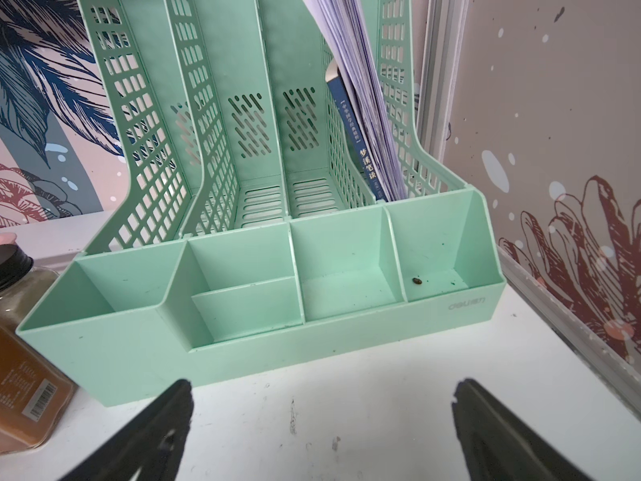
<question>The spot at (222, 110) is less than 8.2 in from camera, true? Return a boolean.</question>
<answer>False</answer>
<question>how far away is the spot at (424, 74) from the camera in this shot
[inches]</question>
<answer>Roughly 17.4 in</answer>
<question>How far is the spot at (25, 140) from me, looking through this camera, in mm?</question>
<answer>Roughly 415 mm</answer>
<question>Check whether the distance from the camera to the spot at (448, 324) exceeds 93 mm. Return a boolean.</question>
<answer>True</answer>
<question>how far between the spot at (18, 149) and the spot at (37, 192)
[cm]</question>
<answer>Roughly 6.5 cm</answer>
